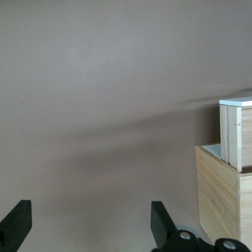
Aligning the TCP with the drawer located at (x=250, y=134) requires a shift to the right.
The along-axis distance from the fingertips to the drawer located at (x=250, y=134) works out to 25.8 centimetres.
